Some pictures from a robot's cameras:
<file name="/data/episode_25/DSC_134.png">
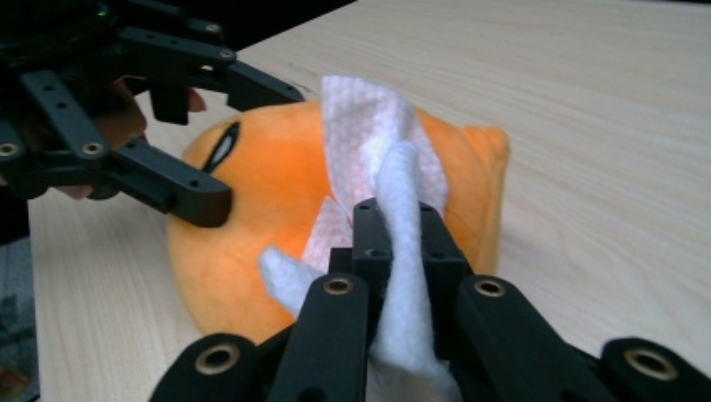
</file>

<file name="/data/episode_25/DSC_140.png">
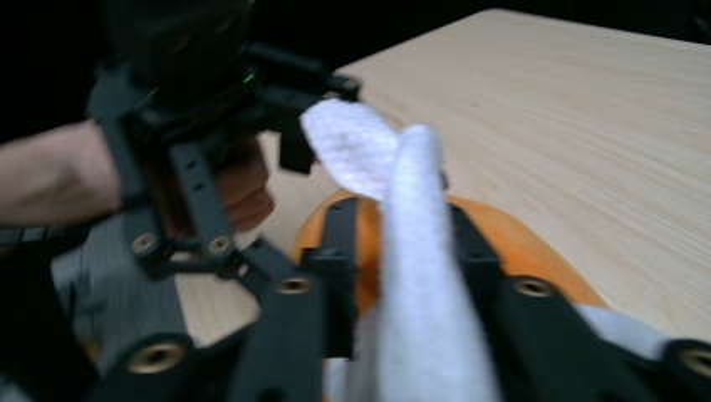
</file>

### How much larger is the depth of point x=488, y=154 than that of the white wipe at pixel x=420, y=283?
About 26.0 cm

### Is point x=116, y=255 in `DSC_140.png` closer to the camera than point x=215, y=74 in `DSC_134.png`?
No

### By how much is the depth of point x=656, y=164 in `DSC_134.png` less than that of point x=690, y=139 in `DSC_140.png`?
8.4 cm

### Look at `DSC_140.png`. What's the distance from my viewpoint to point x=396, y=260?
About 7.8 cm

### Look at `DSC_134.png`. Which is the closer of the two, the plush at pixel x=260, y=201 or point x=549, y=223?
The plush at pixel x=260, y=201

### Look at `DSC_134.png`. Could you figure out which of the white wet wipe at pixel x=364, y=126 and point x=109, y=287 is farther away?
Point x=109, y=287

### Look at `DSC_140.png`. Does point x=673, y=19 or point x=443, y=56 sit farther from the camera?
Point x=673, y=19

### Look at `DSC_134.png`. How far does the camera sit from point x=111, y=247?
About 24.9 cm

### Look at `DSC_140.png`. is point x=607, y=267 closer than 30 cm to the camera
Yes

